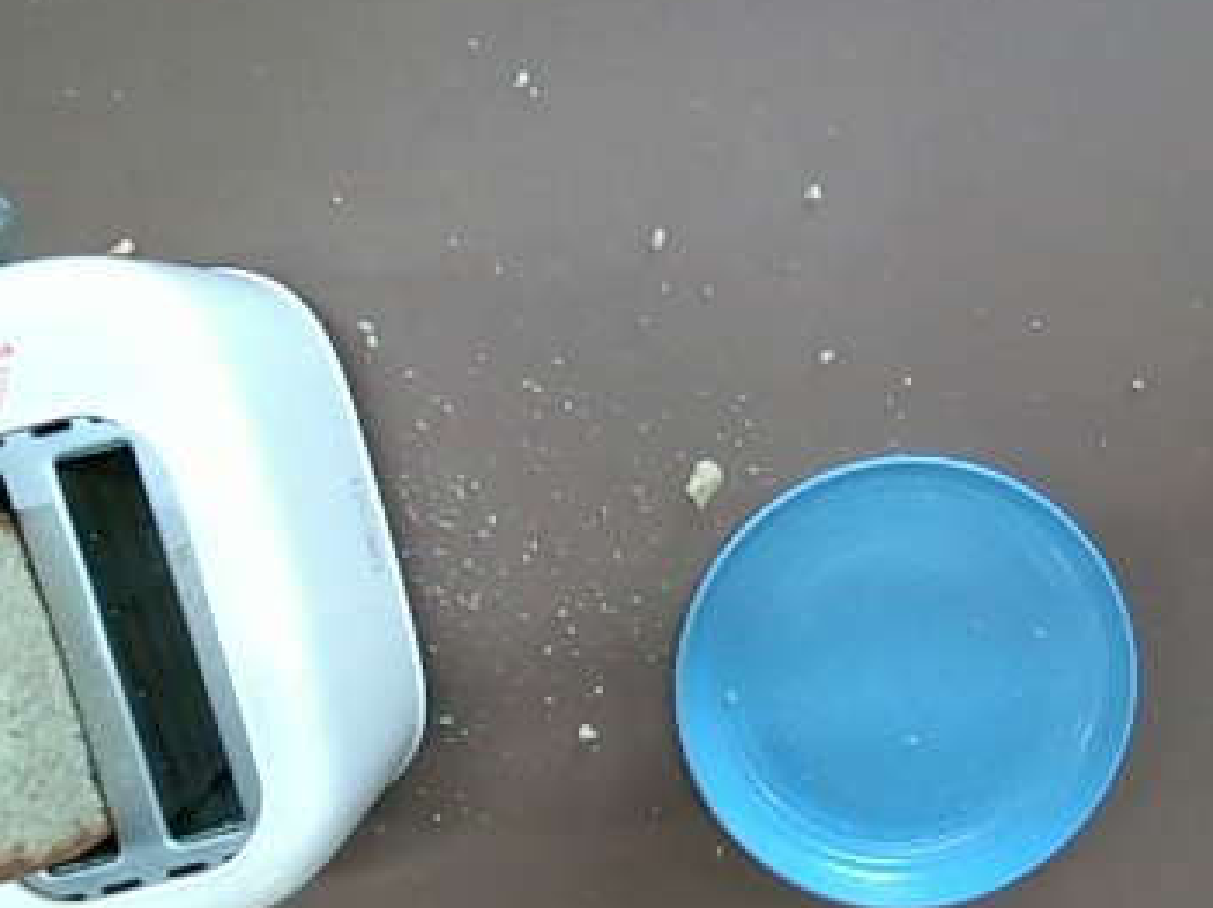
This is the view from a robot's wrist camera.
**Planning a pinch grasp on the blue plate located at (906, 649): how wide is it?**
Roughly 197 mm

